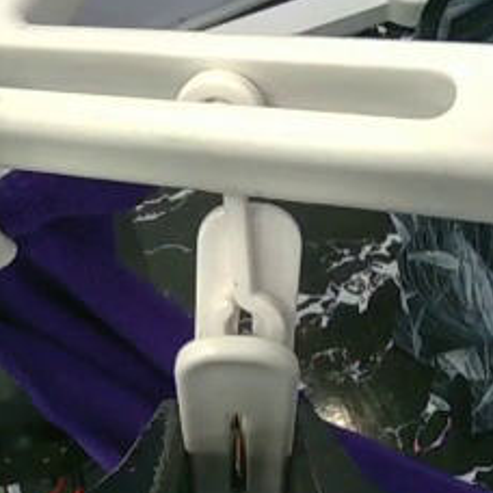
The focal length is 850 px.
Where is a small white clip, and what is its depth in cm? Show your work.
Location: (236, 377)
Edge pixels: (176, 361), (297, 365)
Apparent size = √((297 - 176)² + (365 - 361)²) = 121 px
True size ≈ 1.7 cm
Distance = focal length · true size / apparent size = 850 · 1.7 / 121 = 11.9 cm
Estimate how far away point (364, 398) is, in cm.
52.0
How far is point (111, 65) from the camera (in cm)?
11.8
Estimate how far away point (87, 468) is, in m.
0.527
